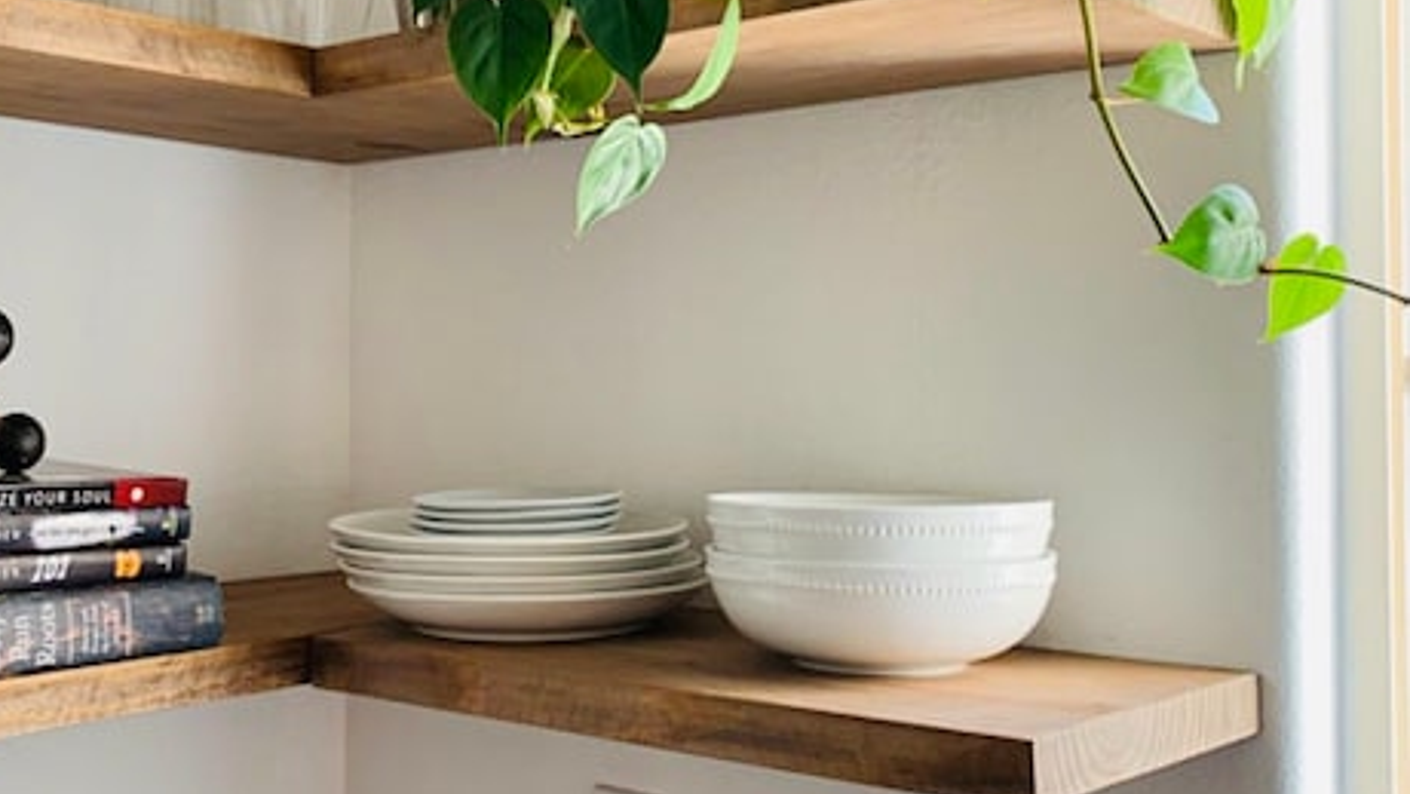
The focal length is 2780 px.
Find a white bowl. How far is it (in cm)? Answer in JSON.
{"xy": [878, 525], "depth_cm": 165.5}
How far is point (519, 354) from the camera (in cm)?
215.6
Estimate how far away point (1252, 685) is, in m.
1.727
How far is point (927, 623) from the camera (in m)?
1.657
